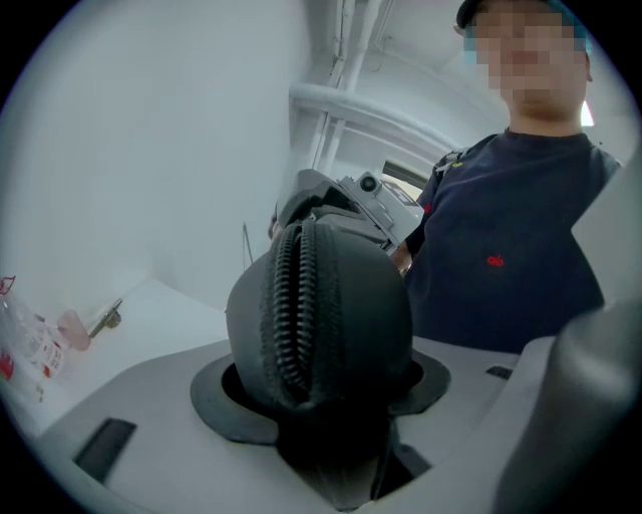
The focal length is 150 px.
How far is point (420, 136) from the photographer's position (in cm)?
113.6

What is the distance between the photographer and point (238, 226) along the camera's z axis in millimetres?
1078

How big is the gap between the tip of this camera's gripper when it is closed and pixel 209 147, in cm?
89.0

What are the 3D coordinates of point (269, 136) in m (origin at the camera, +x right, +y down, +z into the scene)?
(-0.438, -1.009, 1.029)

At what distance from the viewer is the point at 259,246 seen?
63.60 inches

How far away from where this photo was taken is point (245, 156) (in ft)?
2.776

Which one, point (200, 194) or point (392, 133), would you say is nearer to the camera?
point (200, 194)

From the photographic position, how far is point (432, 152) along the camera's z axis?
4.282 ft

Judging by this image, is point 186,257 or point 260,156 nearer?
point 186,257

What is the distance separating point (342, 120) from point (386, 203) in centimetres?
184.9

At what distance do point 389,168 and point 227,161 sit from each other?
190.6 cm

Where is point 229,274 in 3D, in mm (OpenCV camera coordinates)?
(-756, 144, 1121)

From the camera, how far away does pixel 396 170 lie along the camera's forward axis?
176.8 centimetres

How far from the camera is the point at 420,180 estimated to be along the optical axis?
1815 millimetres

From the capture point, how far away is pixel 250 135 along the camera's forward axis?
793 millimetres

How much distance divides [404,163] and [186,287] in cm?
248.5

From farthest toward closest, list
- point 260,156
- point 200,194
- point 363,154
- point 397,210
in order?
point 363,154
point 260,156
point 200,194
point 397,210

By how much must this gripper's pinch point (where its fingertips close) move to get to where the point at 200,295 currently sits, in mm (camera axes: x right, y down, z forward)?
(-774, 191, 679)

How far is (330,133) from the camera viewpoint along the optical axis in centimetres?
142.3

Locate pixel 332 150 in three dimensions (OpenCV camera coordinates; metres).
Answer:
(0.116, -1.179, 1.467)

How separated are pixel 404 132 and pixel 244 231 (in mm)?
1848

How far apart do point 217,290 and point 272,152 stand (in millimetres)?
1281

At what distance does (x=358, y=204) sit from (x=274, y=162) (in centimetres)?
154.5

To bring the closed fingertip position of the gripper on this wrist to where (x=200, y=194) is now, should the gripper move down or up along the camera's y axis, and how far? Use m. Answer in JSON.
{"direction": "up", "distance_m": 0.362}

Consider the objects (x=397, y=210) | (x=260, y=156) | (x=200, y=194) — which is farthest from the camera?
(x=260, y=156)

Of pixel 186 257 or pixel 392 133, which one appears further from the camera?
pixel 392 133

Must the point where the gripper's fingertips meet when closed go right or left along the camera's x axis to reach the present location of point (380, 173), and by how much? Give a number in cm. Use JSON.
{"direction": "right", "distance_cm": 73.2}
